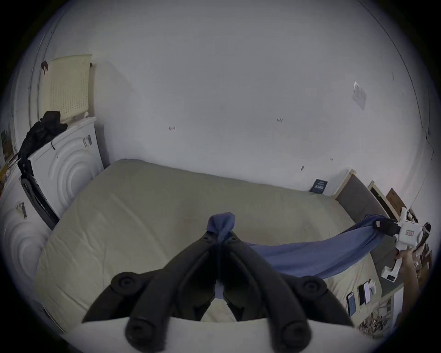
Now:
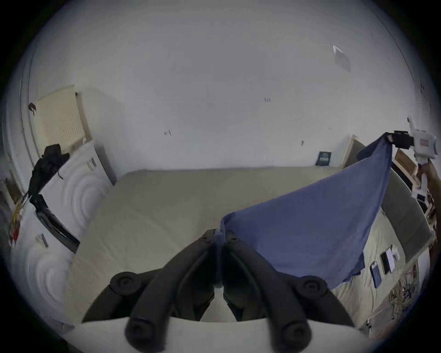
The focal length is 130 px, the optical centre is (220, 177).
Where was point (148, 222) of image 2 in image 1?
[132, 217]
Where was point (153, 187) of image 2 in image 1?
[144, 180]
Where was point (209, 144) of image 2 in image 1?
[211, 149]
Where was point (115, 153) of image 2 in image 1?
[114, 136]
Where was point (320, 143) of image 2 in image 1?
[318, 171]
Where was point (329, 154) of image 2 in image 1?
[325, 183]
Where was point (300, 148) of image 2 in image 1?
[299, 172]
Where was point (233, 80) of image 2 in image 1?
[250, 92]
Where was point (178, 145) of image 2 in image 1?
[180, 143]
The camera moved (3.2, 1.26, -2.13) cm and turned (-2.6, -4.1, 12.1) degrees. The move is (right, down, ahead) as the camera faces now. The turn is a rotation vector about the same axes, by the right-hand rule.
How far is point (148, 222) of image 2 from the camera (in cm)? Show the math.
Match in image 1: (132, 217)
Lens distortion: too large to triangulate
Depth by eye ≈ 52.9 cm
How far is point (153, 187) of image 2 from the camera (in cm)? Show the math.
Match in image 1: (144, 180)
Lens distortion: too large to triangulate
Depth by eye ≈ 73.2 cm
